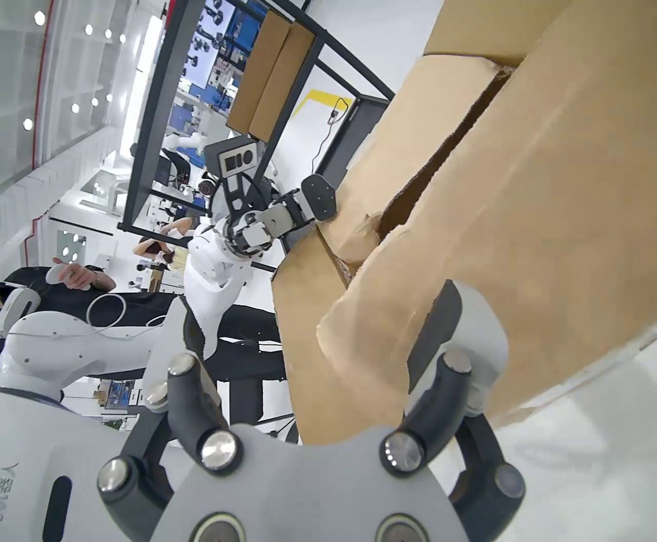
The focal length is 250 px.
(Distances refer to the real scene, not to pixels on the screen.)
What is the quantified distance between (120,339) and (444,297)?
0.556 m

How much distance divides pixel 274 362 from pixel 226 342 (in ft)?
0.716

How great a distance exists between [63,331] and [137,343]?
116 mm

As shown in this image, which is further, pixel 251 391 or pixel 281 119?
pixel 251 391

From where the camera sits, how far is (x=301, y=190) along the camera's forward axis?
32.6 centimetres

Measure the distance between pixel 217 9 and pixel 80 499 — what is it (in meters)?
4.213

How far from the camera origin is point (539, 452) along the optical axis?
0.744 ft

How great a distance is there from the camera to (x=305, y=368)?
10.93 inches

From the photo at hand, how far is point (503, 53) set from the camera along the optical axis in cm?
17.3

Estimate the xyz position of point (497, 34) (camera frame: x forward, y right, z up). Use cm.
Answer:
(17.6, 14.4, 19.4)

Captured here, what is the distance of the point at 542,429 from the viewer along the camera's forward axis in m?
0.230

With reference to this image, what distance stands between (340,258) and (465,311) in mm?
224

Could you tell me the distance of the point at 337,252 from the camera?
0.297 metres

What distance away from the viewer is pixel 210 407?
68mm

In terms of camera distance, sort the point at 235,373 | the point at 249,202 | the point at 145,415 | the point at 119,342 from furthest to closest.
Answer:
the point at 235,373 > the point at 119,342 > the point at 249,202 > the point at 145,415

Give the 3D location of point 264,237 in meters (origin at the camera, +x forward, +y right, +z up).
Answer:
(0.322, -0.074, 0.044)

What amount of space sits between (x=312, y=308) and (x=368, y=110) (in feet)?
3.057

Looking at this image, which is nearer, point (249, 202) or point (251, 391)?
point (249, 202)

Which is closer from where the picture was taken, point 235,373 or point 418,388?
point 418,388

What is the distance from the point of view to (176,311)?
10.0 cm

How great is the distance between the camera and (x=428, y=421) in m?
0.062

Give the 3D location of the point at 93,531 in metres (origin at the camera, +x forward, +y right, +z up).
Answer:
(0.237, -0.249, -0.282)

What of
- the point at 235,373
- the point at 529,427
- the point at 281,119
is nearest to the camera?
the point at 529,427
